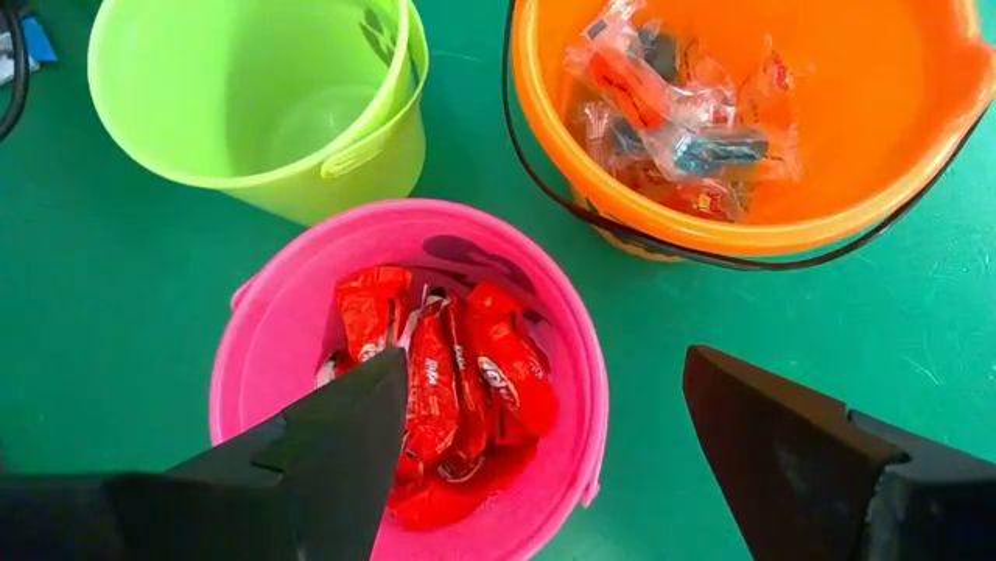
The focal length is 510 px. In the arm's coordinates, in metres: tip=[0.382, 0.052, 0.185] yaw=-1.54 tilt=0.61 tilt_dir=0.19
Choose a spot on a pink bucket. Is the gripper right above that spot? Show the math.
Pink bucket: pixel (438, 236)
Where the gripper would land: (561, 388)
Error right in the image ≈ -0.052 m
Error up in the image ≈ 0.065 m
Image right, in the arm's axes = (cos(yaw), sin(yaw)) = (cos(-1.54), sin(-1.54)) = (0.031, -1.000)
Image up, in the arm's axes = (-sin(yaw), cos(yaw)) = (1.000, 0.031)
Move = error right × image right + error up × image up = -0.052 × (0.031, -1.000) + 0.065 × (1.000, 0.031) = (0.063, 0.054) m
New position = tip + move = (0.382, 0.052) + (0.063, 0.054) = (0.445, 0.106) m
Length of the move = √(0.063² + 0.054²) = 0.083 m
Lined up (within 0.02 m)? 0.083 ≥ 0.02, so no
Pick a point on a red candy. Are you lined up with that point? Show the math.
Red candy: pixel (371, 293)
Where the gripper would land: (561, 388)
Error right in the image ≈ -0.089 m
Error up in the image ≈ 0.044 m
Image right, in the arm's axes = (cos(yaw), sin(yaw)) = (cos(-1.54), sin(-1.54)) = (0.031, -1.000)
Image up, in the arm's axes = (-sin(yaw), cos(yaw)) = (1.000, 0.031)
Move = error right × image right + error up × image up = -0.089 × (0.031, -1.000) + 0.044 × (1.000, 0.031) = (0.041, 0.090) m
New position = tip + move = (0.382, 0.052) + (0.041, 0.090) = (0.423, 0.142) m
Length of the move = √(0.041² + 0.090²) = 0.099 m
Lined up (within 0.02 m)? 0.099 ≥ 0.02, so no
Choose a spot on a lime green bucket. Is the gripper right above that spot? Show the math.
Lime green bucket: pixel (257, 92)
Where the gripper would land: (561, 388)
Error right in the image ≈ -0.184 m
Error up in the image ≈ 0.182 m
Image right, in the arm's axes = (cos(yaw), sin(yaw)) = (cos(-1.54), sin(-1.54)) = (0.031, -1.000)
Image up, in the arm's axes = (-sin(yaw), cos(yaw)) = (1.000, 0.031)
Move = error right × image right + error up × image up = -0.184 × (0.031, -1.000) + 0.182 × (1.000, 0.031) = (0.176, 0.190) m
New position = tip + move = (0.382, 0.052) + (0.176, 0.190) = (0.558, 0.242) m
Length of the move = √(0.176² + 0.190²) = 0.259 m
Lined up (within 0.02 m)? 0.259 ≥ 0.02, so no
